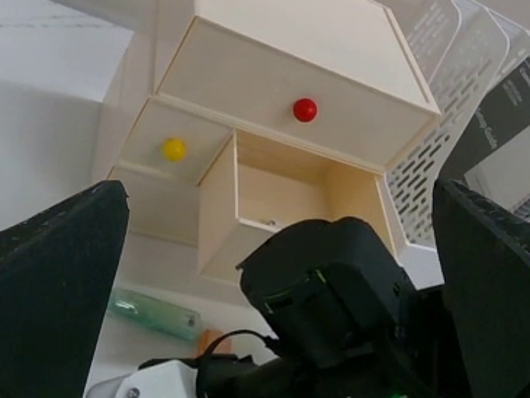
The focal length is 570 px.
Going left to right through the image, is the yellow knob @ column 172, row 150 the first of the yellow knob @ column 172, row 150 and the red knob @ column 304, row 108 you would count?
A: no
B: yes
B

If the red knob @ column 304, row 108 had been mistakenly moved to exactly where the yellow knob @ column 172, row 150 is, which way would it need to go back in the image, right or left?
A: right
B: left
A

